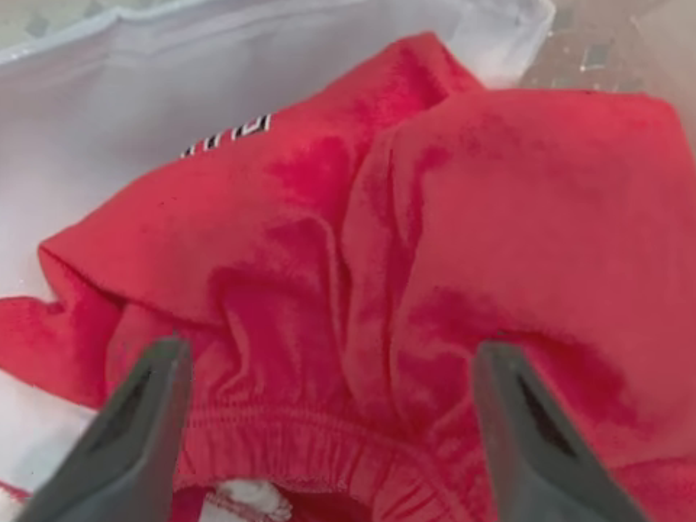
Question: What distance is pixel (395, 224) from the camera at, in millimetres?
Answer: ~148 millimetres

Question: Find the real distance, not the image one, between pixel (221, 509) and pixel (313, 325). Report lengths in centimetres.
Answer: ~6.3 centimetres

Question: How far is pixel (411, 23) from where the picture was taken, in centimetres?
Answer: ~19.6 centimetres

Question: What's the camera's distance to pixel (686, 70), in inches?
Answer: ~7.1 inches

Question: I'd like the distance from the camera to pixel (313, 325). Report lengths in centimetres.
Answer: ~15.6 centimetres

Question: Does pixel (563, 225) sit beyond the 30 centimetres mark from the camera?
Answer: no

